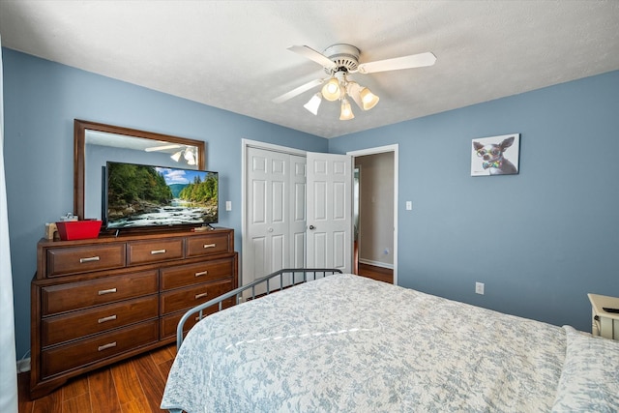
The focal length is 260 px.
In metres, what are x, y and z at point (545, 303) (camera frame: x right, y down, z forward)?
(2.19, 0.90, 2.44)

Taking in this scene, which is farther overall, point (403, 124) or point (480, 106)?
point (403, 124)

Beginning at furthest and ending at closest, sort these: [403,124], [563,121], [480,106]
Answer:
1. [403,124]
2. [480,106]
3. [563,121]

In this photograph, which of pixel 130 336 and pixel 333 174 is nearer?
pixel 130 336

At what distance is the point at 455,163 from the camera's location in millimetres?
2994

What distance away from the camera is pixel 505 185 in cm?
266

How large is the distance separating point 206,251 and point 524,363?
7.48ft

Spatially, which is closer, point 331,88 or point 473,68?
point 331,88

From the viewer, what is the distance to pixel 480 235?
2.82m

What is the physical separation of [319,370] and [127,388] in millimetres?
1626

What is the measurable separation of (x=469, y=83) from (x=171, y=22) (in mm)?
2355

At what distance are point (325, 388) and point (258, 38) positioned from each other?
1906 mm

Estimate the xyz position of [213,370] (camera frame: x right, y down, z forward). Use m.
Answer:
(-0.41, 0.70, 1.12)

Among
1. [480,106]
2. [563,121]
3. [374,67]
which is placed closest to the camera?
[374,67]

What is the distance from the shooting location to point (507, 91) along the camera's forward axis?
2486mm

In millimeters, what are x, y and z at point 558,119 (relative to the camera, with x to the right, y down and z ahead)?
(2244, -784, 2359)

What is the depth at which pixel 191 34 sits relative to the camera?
5.41ft

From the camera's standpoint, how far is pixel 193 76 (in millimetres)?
2211

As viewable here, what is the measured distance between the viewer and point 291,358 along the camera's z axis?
1.03 meters

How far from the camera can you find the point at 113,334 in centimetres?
193

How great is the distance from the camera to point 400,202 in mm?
3438

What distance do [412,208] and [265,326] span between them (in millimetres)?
2617

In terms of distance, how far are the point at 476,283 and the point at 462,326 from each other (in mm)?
1834
